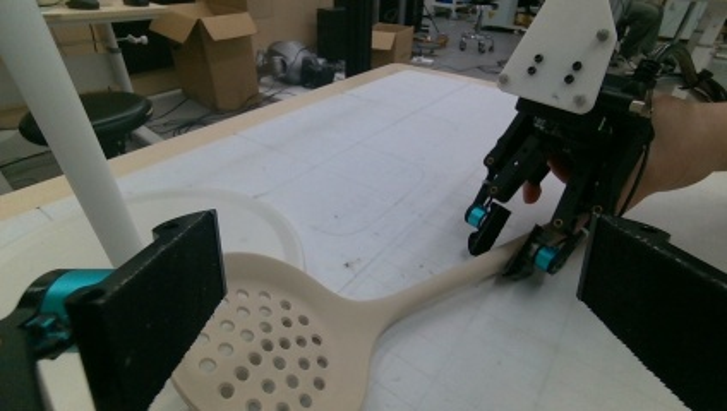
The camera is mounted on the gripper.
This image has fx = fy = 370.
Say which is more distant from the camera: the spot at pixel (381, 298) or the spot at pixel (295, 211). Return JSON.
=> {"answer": "spot at pixel (295, 211)"}
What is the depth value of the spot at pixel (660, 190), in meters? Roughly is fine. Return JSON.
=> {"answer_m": 0.25}
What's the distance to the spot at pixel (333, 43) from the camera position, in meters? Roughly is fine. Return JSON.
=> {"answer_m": 2.89}
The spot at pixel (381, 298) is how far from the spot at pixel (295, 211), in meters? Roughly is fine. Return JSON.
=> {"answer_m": 0.12}
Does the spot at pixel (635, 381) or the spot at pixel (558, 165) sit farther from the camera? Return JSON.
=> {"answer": "spot at pixel (558, 165)"}
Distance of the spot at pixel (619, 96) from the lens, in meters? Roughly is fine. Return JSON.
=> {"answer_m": 0.20}
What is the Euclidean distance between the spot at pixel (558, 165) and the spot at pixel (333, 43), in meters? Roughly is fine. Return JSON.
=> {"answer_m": 2.92}
